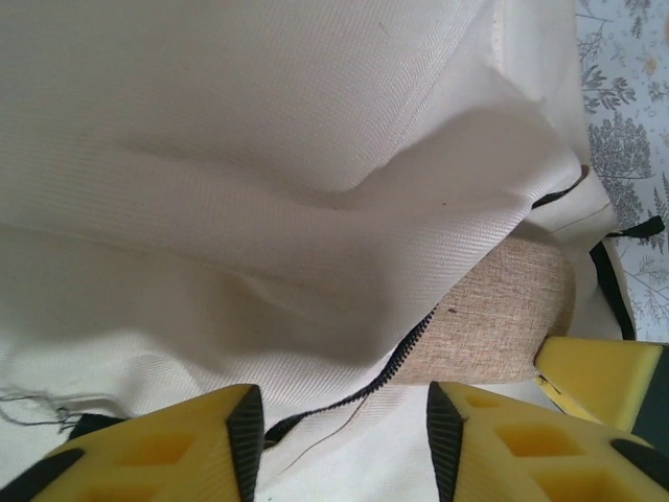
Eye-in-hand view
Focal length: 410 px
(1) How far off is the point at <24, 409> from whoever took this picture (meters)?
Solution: Looks like 0.125 meters.
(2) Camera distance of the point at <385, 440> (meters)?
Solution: Roughly 0.195 meters.
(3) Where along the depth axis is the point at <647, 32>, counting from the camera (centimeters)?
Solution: It's roughly 33.7 centimeters from the lens.
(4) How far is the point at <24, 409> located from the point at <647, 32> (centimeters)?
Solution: That's roughly 47.4 centimeters.
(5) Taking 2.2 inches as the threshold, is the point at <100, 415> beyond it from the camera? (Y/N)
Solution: Y
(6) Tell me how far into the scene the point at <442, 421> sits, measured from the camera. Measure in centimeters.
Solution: Maybe 8.8 centimeters.
